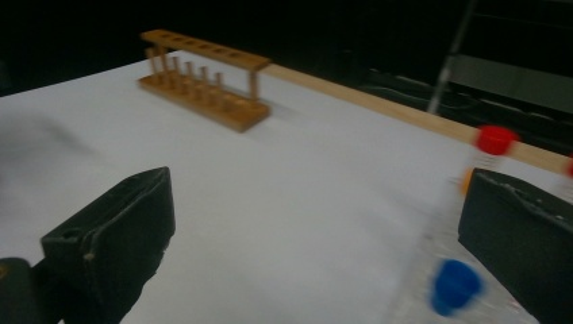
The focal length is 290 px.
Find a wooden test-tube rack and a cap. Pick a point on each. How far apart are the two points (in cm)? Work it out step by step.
Wooden test-tube rack: pixel (173, 83), depth ≈ 48.1 cm
Cap: pixel (496, 138), depth ≈ 17.8 cm
Difference in the image plane ≈ 33.4 cm
Depth difference = 48.1 − 17.8 = 30.3 cm
Straight-line distance = √(difference in the image plane² + depth difference²) = √(33.4² + 30.3²) = 45.1 cm
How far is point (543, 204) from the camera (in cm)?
6.5
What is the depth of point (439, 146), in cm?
39.7
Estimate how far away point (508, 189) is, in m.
0.071
